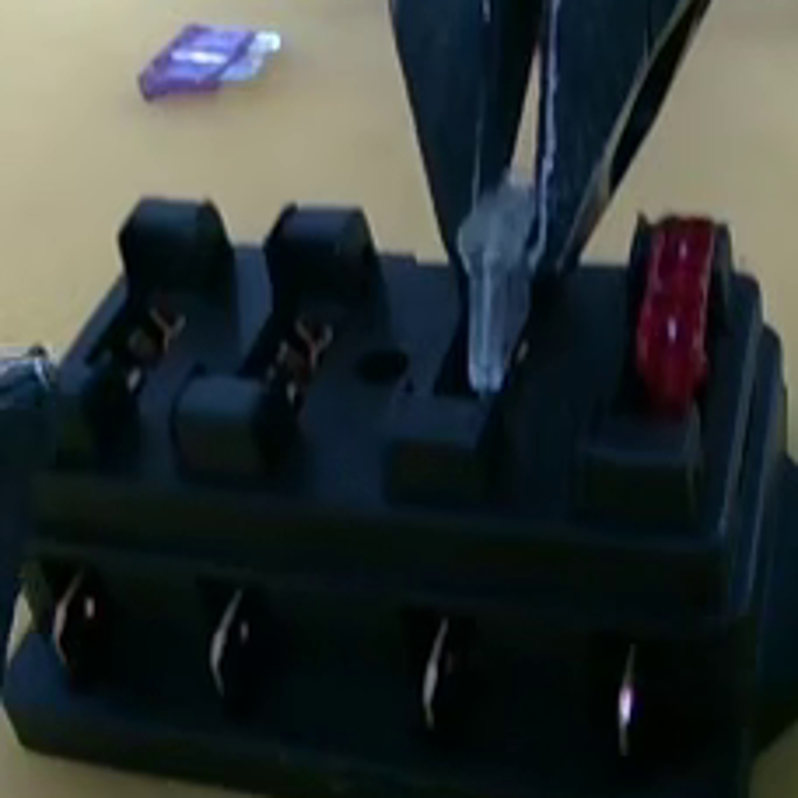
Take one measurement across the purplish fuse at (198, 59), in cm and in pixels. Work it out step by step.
Physical size ≈ 2.2 cm
Edge pixels: (145, 66), (277, 49)
Size in the image = sqrt((277 - 145)^2 + (66 - 49)^2) = 133 px
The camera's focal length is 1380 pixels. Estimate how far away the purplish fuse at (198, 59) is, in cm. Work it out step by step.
Depth = focal length * physical size / size in the image = 1380 * 2.2 / 133 = 22.8 cm
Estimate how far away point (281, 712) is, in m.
0.119
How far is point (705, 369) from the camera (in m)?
0.107
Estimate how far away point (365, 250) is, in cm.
12.5
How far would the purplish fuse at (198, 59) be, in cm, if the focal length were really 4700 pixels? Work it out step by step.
Depth = focal length * physical size / size in the image = 4700 * 2.2 / 133 = 77.7 cm
